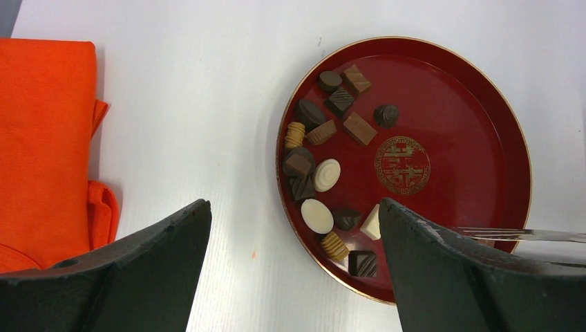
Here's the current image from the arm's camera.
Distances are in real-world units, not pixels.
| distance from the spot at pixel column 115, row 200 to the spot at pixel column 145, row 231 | 230 mm |
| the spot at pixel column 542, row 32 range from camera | 419 mm |
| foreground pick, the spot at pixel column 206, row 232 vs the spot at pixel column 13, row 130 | the spot at pixel column 206, row 232 |
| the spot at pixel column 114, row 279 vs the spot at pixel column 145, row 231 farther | the spot at pixel column 145, row 231 |
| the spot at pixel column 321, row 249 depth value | 312 mm |
